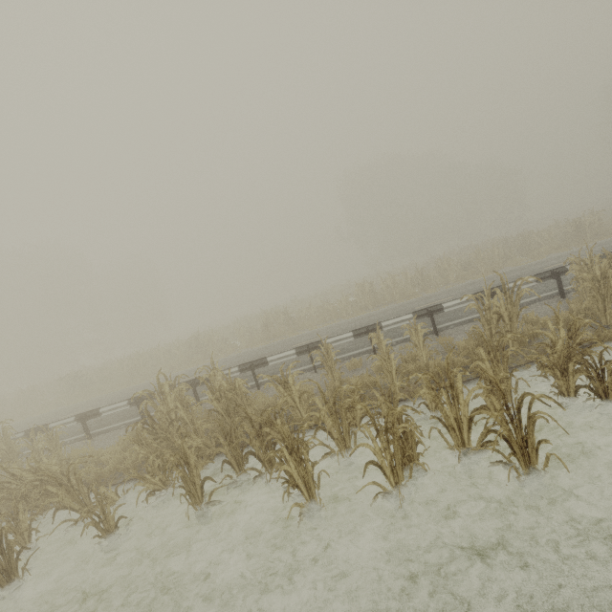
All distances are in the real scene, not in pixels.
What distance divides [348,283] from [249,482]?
107 feet

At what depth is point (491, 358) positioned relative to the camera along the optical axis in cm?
560

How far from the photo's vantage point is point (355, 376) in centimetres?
807

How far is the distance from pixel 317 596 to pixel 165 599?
2.35m

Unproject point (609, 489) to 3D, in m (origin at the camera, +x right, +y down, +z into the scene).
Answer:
(3.92, 2.37, 3.95)

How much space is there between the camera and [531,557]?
346cm

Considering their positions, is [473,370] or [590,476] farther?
[473,370]

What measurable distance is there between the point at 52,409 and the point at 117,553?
1991 centimetres

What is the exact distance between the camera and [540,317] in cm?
852

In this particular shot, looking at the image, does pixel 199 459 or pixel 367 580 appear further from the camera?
pixel 199 459

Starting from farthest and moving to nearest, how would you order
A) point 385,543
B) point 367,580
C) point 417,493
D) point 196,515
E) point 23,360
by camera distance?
point 23,360 → point 196,515 → point 417,493 → point 385,543 → point 367,580

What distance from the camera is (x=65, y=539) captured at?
654cm

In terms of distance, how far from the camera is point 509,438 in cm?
408

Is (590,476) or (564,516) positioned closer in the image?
(564,516)

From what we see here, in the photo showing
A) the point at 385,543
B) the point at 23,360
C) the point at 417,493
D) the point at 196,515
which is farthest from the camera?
the point at 23,360

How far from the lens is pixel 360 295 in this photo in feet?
67.1

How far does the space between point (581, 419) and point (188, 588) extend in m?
6.91

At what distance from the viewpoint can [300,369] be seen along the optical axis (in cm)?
1041
